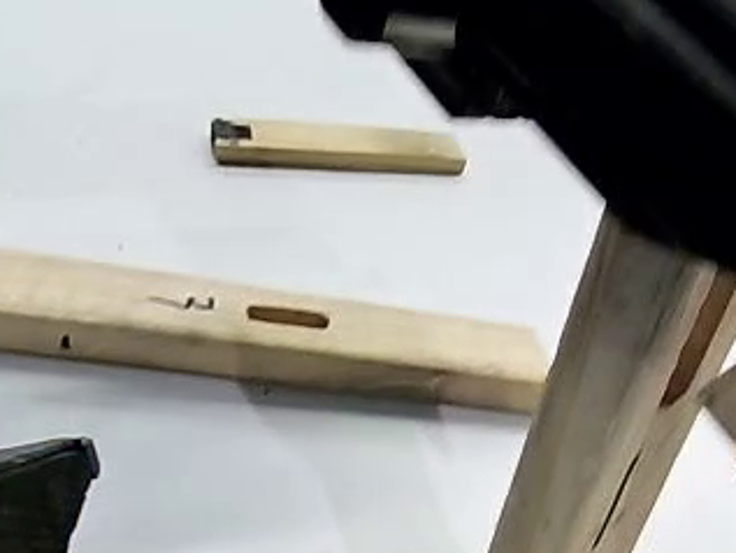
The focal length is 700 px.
depth from camera for the spot at pixel 409,331
Answer in centimetres. Roughly is fine. Answer: about 29 centimetres
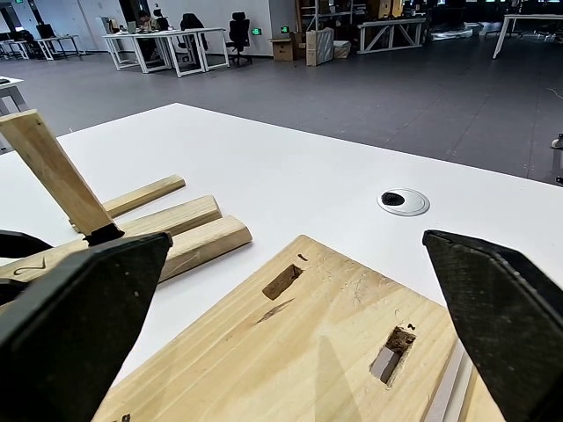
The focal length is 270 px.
depth from camera for the spot at pixel 314,215
Answer in centimetres. Roughly is fine. Answer: about 31 centimetres
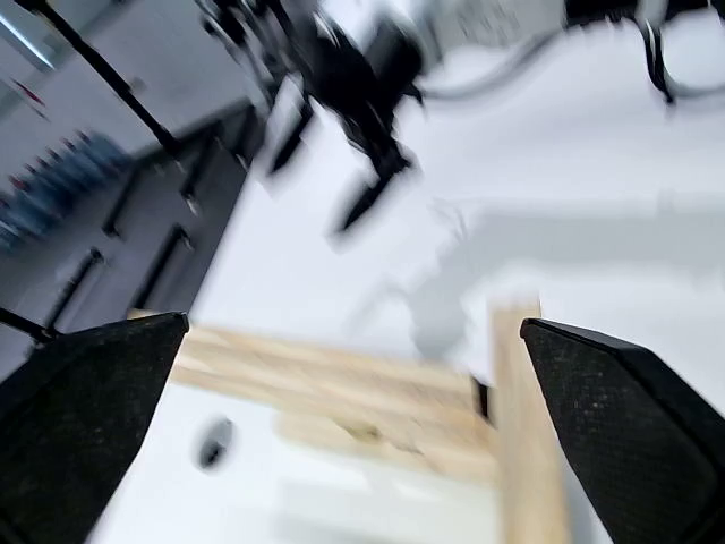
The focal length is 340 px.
depth from camera for the spot at pixel 278,501
Answer in centimetres. Roughly is fine. Answer: about 31 centimetres
